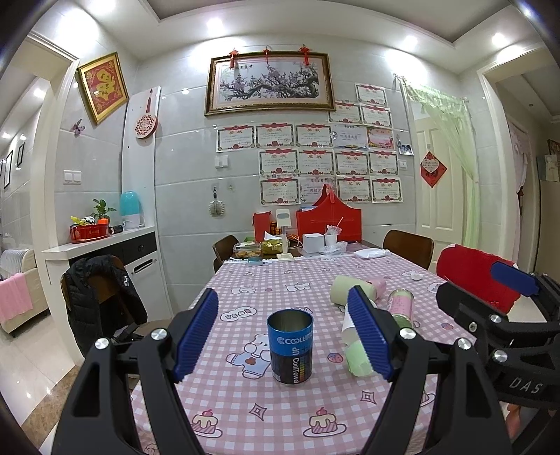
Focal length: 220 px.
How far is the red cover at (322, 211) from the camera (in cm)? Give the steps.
Physical size ≈ 41.0 cm
Edge pixels: (297, 210), (361, 214)
Apparent size = sqrt((361 - 297)^2 + (214 - 210)^2) = 64 px
Depth = focal length * physical size / apparent size = 220 * 41.0 / 64 = 140.9 cm
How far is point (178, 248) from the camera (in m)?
1.500
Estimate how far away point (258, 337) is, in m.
0.413
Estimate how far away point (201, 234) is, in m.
1.493
